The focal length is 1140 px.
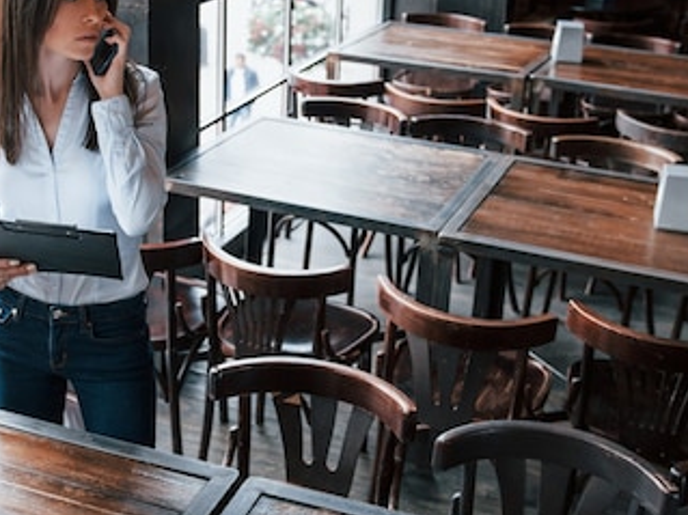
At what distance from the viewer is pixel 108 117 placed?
2.30 m

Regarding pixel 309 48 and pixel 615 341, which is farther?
pixel 309 48

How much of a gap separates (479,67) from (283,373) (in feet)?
10.6

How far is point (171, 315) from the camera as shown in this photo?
3.42 m

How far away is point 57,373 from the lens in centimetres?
244

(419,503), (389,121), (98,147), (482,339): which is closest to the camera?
(98,147)

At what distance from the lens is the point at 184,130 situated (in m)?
4.30

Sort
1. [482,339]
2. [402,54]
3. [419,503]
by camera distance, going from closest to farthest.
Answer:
1. [482,339]
2. [419,503]
3. [402,54]

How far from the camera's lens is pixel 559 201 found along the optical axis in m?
3.83

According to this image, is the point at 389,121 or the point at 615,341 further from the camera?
the point at 389,121

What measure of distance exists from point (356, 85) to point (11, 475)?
3.25 meters

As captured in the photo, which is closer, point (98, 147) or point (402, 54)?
point (98, 147)

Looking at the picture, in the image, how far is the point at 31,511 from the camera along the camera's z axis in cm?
203

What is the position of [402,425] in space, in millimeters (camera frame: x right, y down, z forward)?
(117, 340, 2345)

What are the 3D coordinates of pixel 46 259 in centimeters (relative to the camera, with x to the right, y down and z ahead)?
(-60, 0, 226)

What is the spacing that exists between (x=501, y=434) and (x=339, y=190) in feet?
5.17

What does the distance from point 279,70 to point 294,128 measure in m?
1.25

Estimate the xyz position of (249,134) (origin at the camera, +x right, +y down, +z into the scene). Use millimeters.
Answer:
(-366, -474, 4347)

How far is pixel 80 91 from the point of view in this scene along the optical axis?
2361mm

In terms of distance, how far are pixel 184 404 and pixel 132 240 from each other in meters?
1.76

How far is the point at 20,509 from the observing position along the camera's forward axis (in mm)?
2030

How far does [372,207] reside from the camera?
12.0 ft

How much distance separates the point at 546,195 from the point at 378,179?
0.57 meters
